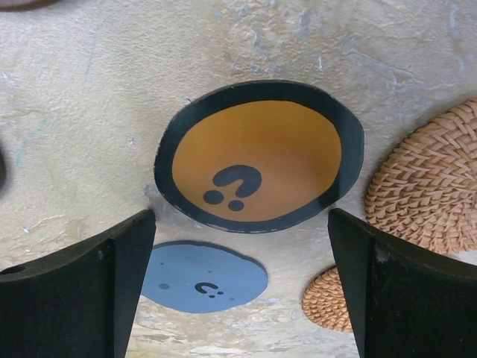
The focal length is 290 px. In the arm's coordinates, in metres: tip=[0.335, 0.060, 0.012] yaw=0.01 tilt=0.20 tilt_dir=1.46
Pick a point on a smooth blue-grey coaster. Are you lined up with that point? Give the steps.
Smooth blue-grey coaster: pixel (192, 276)
Where the gripper would land: (241, 213)
Error right in the picture ≈ -0.032 m
Error up in the picture ≈ -0.058 m
Picture right, in the arm's axes = (cos(yaw), sin(yaw)) = (cos(0.01), sin(0.01)) = (1.000, 0.010)
Picture up, in the arm's axes = (-sin(yaw), cos(yaw)) = (-0.010, 1.000)
Move = error right × picture right + error up × picture up = -0.032 × (1.000, 0.010) + (-0.058) × (-0.010, 1.000) = (-0.031, -0.058) m
Goal = tip + move = (0.335, 0.060) + (-0.031, -0.058) = (0.304, 0.002) m
Length of the move = √((-0.031)² + (-0.058)²) = 0.066 m
Lined up (within 0.02 m)? 0.066 ≥ 0.02, so no
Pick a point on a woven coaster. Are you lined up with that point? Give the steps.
Woven coaster: pixel (323, 305)
Where the gripper would land: (241, 213)
Error right in the picture ≈ 0.057 m
Error up in the picture ≈ -0.091 m
Picture right, in the arm's axes = (cos(yaw), sin(yaw)) = (cos(0.01), sin(0.01)) = (1.000, 0.010)
Picture up, in the arm's axes = (-sin(yaw), cos(yaw)) = (-0.010, 1.000)
Move = error right × picture right + error up × picture up = 0.057 × (1.000, 0.010) + (-0.091) × (-0.010, 1.000) = (0.058, -0.090) m
Goal = tip + move = (0.335, 0.060) + (0.058, -0.090) = (0.393, -0.030) m
Length of the move = √(0.058² + (-0.090)²) = 0.107 m
Lined up (within 0.02 m)? 0.107 ≥ 0.02, so no
